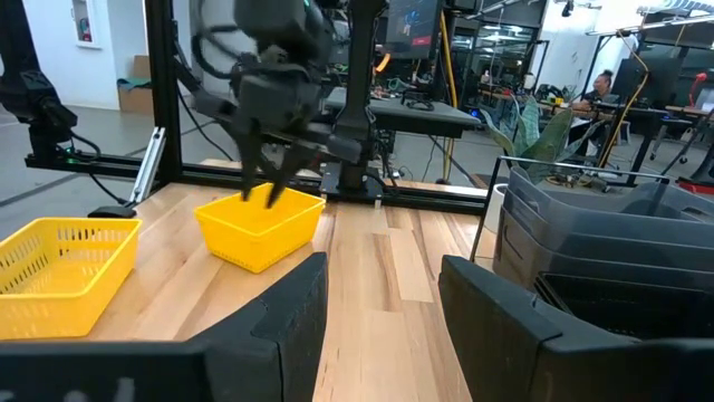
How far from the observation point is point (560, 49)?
406.4 cm

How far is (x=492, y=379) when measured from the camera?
76 mm

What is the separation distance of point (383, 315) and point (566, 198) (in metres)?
0.259

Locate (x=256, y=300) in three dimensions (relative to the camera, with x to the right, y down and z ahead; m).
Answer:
(-0.020, 0.020, 0.073)

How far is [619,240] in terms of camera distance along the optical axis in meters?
0.307

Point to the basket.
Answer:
(259,228)

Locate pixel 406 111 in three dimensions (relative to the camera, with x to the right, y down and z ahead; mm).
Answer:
(151, -271, 1079)

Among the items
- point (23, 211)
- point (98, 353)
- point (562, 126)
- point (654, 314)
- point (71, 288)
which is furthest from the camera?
point (23, 211)

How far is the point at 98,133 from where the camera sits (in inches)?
129.60

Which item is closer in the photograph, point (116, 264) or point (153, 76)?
point (116, 264)

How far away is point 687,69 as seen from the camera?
11.259ft

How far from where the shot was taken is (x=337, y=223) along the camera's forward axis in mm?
619

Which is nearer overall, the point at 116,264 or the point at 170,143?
the point at 116,264

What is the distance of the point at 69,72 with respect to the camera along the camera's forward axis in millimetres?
3853

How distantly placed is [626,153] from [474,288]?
15.534 feet

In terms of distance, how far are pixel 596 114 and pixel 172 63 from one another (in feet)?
13.529

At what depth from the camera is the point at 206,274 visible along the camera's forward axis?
0.443m

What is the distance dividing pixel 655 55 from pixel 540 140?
409.8cm
